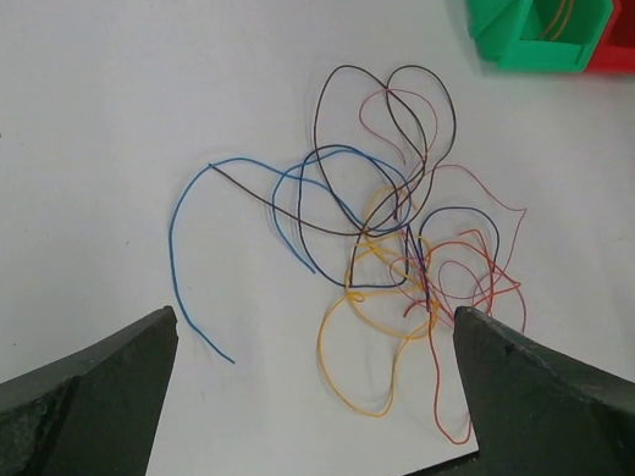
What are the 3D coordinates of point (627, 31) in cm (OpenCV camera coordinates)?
(38.7, -25.8, 60.1)

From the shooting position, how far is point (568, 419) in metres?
0.080

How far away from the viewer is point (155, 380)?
0.128 meters

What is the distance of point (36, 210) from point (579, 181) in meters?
0.531

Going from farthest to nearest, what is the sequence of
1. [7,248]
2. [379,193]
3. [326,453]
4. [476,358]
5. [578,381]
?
[379,193]
[326,453]
[7,248]
[476,358]
[578,381]

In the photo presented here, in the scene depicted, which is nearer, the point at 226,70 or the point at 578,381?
the point at 578,381

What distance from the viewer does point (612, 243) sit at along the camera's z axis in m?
0.524

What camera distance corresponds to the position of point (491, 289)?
453 millimetres

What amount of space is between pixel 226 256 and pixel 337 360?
122 mm

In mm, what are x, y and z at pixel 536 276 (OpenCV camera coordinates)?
(221, 39, 476)

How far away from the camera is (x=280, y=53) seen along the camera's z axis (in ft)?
1.443

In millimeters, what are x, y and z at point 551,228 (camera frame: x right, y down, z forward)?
(246, -9, 499)

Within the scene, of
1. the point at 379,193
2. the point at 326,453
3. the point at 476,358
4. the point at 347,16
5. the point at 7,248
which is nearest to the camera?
the point at 476,358

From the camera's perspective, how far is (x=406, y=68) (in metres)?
0.487

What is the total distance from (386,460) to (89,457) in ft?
1.087

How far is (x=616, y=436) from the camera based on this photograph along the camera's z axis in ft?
0.220

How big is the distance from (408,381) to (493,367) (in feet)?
0.991

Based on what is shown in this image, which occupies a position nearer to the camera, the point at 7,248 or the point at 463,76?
the point at 7,248

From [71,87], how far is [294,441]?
0.320 m

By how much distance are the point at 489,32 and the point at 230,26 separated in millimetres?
272

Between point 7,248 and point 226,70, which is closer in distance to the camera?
point 7,248

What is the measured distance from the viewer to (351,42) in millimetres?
471

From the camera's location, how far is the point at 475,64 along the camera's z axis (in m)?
0.522
